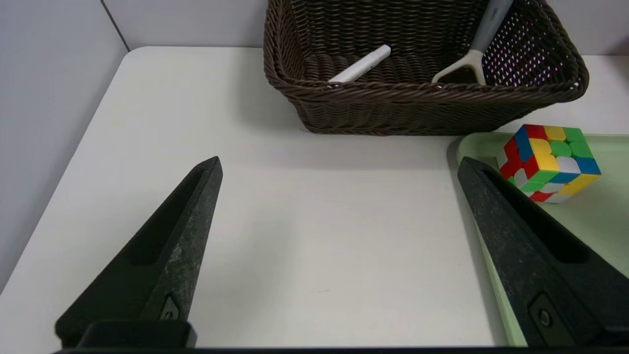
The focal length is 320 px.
From the viewpoint of this photo, point (370, 105) is 30.6cm away.
From the lens, point (222, 223) is about 31.2cm away.
The depth of point (35, 81) is 31.5cm.
Of point (380, 261) and point (557, 239), the more remote from the camera is point (380, 261).
For point (191, 196) versus point (554, 323), closer to the camera is point (554, 323).
Going straight from point (222, 223) to point (35, 81) covers 23.7cm.
